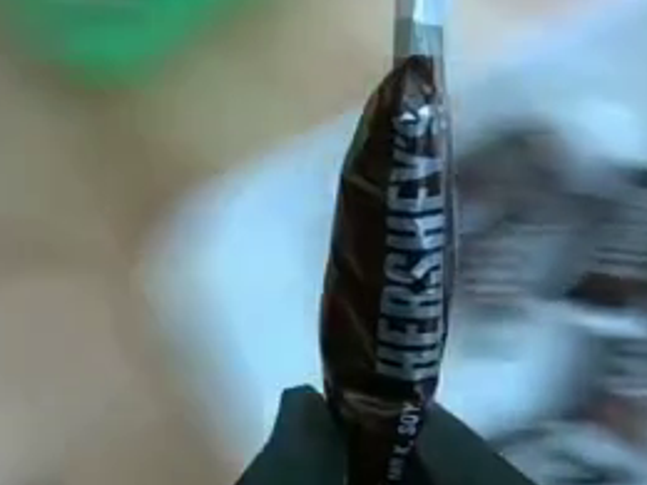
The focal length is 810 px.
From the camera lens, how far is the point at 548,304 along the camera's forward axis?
0.255 meters

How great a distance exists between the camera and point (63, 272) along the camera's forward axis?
244 millimetres

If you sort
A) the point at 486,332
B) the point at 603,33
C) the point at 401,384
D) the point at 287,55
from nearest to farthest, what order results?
the point at 401,384, the point at 603,33, the point at 486,332, the point at 287,55

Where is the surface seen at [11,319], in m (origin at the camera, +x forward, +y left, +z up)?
(0.237, 0.093, -0.023)

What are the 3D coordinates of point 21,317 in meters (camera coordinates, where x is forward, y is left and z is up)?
(0.238, 0.090, -0.022)

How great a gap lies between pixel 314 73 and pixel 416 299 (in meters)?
0.204

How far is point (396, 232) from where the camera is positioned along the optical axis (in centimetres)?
8.3

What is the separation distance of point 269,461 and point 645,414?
199 mm

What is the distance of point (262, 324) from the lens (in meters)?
0.249

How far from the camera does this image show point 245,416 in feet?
0.792

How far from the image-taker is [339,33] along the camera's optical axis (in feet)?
0.932

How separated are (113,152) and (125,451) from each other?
93 mm

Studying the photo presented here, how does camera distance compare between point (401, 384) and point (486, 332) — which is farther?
point (486, 332)

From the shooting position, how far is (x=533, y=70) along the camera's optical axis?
27.5 centimetres

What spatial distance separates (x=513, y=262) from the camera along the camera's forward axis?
257 mm

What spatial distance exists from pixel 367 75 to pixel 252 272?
3.19 inches

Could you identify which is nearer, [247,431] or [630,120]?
[247,431]
